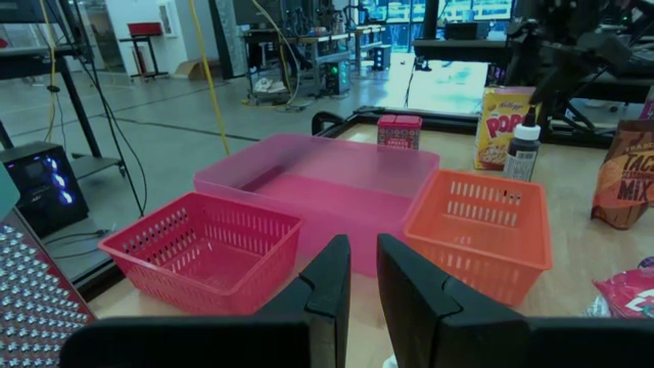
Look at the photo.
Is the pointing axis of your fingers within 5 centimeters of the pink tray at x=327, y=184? No.
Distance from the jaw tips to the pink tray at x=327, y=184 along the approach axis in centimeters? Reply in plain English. About 38 centimeters.
